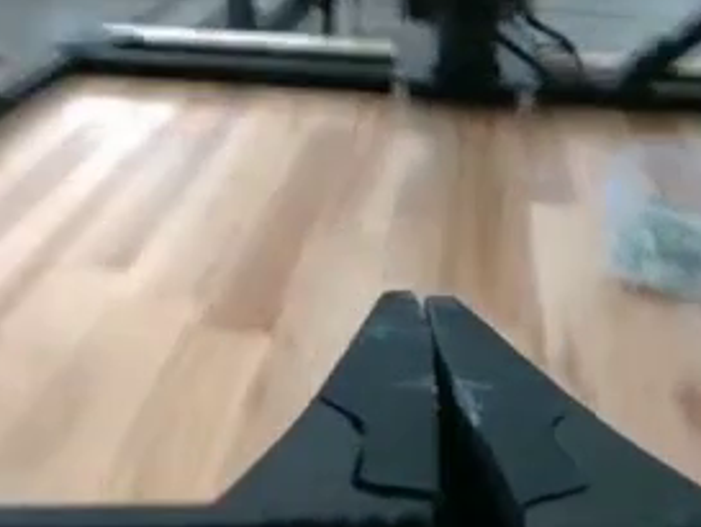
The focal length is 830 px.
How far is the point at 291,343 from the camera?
406 mm

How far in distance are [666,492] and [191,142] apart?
0.591m

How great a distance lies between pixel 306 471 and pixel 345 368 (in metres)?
0.021

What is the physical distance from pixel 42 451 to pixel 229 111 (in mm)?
400

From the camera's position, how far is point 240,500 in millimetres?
61

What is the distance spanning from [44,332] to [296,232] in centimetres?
15.9

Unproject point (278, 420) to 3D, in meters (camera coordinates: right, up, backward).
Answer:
(-0.030, -0.065, -0.357)

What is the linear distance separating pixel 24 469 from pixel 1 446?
1.9 cm

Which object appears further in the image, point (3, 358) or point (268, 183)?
point (268, 183)

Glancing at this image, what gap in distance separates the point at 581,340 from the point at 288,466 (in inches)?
14.48

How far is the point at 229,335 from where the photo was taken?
409 mm

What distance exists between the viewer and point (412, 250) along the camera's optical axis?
0.488 m

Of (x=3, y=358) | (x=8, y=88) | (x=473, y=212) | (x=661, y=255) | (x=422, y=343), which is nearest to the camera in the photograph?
(x=422, y=343)

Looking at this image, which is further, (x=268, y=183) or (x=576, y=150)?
(x=576, y=150)

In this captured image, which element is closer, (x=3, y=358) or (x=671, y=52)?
(x=3, y=358)

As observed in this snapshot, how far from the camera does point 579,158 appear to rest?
0.614m

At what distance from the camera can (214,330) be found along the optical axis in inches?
16.25

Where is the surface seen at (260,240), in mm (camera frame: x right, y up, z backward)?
(-53, 14, -493)

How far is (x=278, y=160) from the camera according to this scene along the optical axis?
0.598 m

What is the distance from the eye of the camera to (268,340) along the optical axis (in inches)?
16.04

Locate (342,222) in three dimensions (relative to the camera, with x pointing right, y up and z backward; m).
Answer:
(-0.005, 0.026, -0.515)

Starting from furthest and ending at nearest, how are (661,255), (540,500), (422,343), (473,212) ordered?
(473,212) → (661,255) → (422,343) → (540,500)

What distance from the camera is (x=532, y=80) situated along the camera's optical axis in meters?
0.713
